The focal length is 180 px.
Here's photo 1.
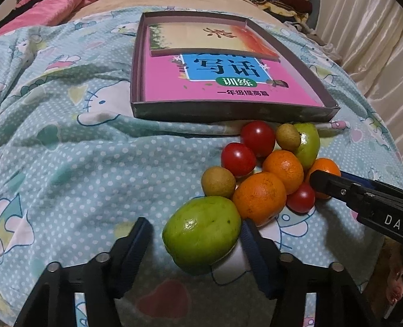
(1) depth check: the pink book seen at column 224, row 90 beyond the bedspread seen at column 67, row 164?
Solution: yep
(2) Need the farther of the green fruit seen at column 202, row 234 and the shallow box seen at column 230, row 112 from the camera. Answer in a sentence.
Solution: The shallow box, it's more distant.
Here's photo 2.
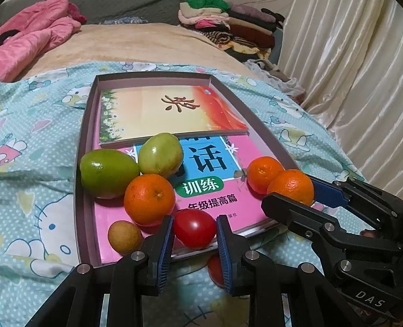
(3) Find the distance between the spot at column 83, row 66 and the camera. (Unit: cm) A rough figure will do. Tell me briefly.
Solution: About 29 cm from the camera.
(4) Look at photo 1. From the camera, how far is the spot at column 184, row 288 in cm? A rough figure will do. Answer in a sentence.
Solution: The spot at column 184, row 288 sits about 10 cm away.
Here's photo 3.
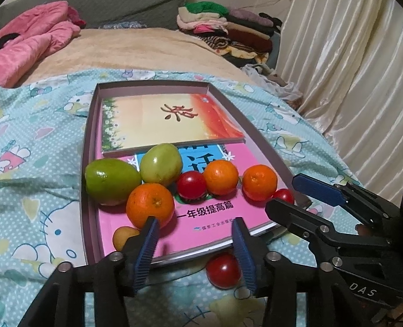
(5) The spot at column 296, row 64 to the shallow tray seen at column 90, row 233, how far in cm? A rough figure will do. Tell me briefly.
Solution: Somewhere around 188 cm.
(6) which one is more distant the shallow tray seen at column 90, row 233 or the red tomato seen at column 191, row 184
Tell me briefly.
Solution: Farther: the red tomato
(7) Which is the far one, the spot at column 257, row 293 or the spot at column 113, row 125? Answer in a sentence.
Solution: The spot at column 113, row 125 is further away.
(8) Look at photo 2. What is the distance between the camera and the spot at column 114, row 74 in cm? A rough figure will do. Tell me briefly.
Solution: Somewhere near 26 cm.
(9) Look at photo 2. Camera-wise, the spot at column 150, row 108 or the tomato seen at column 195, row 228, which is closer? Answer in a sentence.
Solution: The tomato seen at column 195, row 228 is nearer.
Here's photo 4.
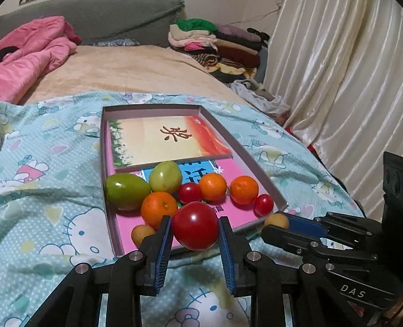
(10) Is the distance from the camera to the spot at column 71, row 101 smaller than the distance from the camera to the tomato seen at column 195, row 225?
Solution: nope
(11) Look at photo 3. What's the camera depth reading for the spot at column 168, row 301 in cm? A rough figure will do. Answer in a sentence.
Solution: I'd say 11 cm.
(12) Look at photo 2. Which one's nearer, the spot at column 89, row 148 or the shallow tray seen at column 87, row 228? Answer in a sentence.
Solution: The shallow tray seen at column 87, row 228 is in front.
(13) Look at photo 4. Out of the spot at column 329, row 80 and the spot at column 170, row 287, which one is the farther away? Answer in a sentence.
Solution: The more distant is the spot at column 329, row 80.
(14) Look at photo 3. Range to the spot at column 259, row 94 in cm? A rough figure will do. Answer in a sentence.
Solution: That's 47 cm.
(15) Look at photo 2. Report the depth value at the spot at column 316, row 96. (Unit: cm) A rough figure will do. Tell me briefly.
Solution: Somewhere near 118 cm.
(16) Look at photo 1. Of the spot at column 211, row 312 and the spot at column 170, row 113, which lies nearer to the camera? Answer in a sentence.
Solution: The nearer one is the spot at column 211, row 312.
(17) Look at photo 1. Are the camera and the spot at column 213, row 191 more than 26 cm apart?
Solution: nope
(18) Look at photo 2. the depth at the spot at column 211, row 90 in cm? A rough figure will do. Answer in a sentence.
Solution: The camera is 33 cm from the spot at column 211, row 90.
